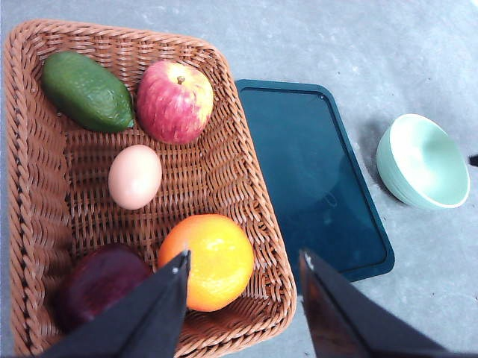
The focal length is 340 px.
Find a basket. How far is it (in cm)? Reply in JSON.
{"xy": [246, 224], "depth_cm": 31.8}
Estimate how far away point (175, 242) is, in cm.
26.6
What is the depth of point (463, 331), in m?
0.426
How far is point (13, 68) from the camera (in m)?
0.265
